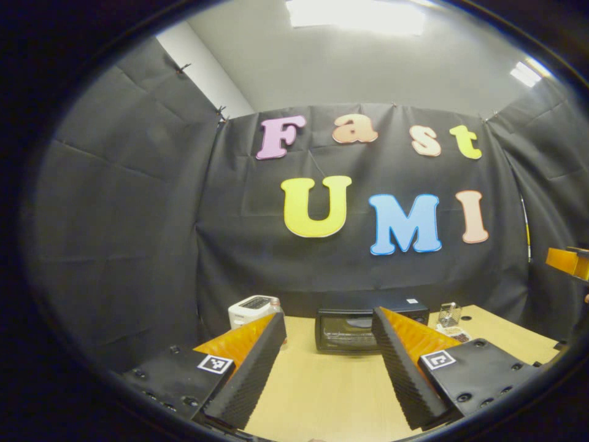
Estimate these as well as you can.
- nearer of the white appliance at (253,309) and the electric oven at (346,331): The electric oven
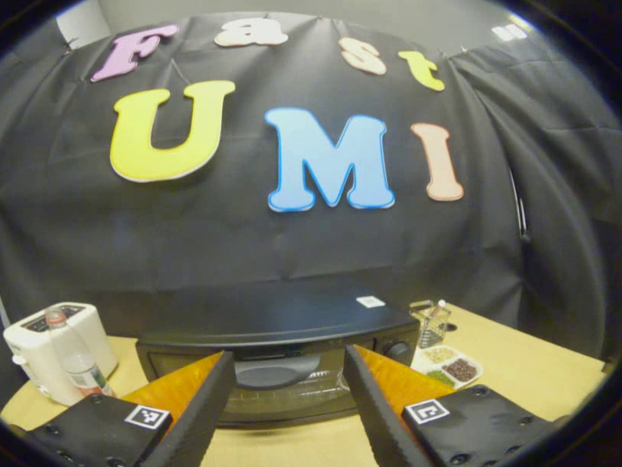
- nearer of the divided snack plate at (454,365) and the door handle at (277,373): The door handle
